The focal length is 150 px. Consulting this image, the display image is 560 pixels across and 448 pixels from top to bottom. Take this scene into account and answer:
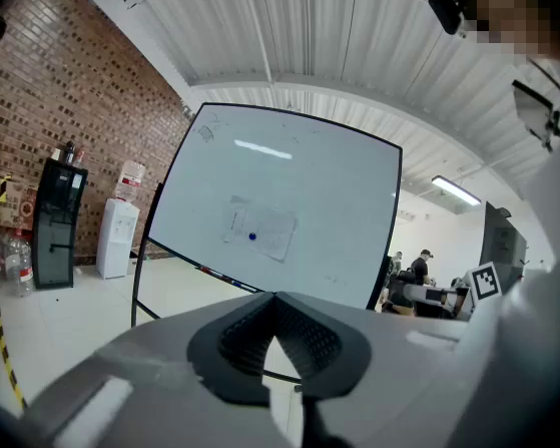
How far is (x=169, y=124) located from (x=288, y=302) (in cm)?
243.8

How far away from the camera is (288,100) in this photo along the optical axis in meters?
1.45

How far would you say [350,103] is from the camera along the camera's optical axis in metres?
1.27

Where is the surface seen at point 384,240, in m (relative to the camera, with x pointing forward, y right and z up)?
(0.650, 0.492, -0.081)

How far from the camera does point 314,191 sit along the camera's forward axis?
0.67 meters

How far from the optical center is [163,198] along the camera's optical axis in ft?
2.29

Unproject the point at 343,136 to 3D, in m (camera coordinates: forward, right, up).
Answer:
(0.668, 0.326, 0.433)

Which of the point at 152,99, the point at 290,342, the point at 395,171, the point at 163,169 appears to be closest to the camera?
the point at 290,342

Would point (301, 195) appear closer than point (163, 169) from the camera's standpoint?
Yes

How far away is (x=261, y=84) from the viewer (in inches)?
50.54

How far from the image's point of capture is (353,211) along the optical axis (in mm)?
661

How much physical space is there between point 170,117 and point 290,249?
88.88 inches

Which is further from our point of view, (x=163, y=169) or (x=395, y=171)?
(x=163, y=169)

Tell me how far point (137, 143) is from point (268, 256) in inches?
80.72

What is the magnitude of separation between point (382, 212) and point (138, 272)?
1468mm

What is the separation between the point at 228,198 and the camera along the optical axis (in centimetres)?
68.4

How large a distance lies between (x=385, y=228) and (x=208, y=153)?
3.143 feet

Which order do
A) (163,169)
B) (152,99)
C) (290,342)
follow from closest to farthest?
1. (290,342)
2. (152,99)
3. (163,169)

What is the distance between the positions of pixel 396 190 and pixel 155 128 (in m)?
2.47

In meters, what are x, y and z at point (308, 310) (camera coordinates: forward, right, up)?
(0.082, 0.017, -0.050)

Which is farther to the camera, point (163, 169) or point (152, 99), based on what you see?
point (163, 169)

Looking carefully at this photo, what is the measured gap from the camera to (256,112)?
68.6 centimetres

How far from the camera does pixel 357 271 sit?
651mm
